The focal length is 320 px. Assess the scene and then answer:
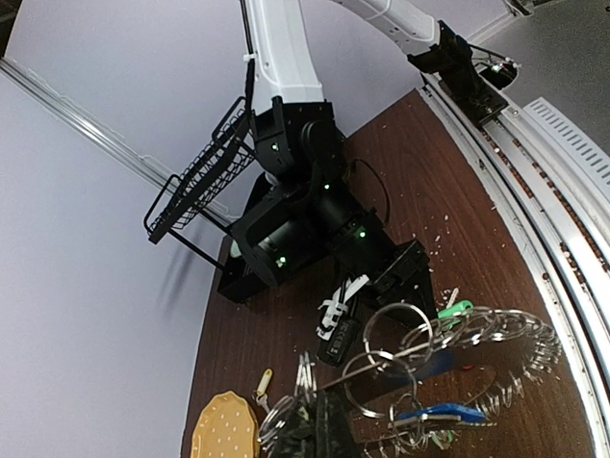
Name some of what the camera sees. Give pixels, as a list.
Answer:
- keyring (496,331)
- blue-tagged key (439,410)

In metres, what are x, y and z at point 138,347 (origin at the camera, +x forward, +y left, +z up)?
(0.620, 0.372, -0.260)

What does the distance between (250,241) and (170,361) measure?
0.554 m

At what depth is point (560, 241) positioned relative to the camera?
27.1cm

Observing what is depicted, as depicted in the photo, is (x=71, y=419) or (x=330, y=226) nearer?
(x=330, y=226)

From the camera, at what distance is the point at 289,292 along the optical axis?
22.79 inches

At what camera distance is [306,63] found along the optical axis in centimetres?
27.9

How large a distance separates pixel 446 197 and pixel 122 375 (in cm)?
69.5

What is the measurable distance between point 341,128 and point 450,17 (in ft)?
1.264

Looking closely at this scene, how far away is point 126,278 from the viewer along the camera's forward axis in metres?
0.689

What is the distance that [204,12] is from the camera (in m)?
0.595

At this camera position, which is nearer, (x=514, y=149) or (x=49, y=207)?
(x=514, y=149)

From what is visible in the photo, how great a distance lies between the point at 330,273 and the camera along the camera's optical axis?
0.527 m

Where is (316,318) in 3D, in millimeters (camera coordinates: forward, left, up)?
(492, -17, -140)

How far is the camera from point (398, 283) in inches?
11.24

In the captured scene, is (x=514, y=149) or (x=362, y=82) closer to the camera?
(x=514, y=149)

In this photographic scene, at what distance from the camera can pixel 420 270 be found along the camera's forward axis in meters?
0.300

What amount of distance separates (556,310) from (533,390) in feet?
0.265
